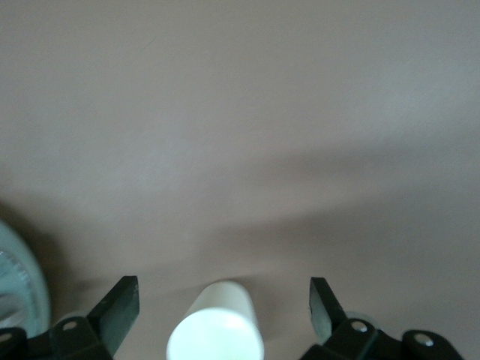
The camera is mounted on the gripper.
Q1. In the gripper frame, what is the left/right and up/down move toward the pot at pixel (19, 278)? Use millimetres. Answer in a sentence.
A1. In the gripper's frame, pointing the fingers straight at the pot at pixel (19, 278) calls for a shift of 195 millimetres to the left and 34 millimetres down.

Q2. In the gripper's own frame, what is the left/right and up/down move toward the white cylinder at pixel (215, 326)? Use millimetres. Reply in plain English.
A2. 11 millimetres to the left and 58 millimetres down, then it's aligned.

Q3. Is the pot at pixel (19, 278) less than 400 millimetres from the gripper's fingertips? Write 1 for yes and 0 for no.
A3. 1

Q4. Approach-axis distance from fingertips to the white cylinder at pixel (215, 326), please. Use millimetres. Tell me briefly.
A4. Looks like 63 millimetres.

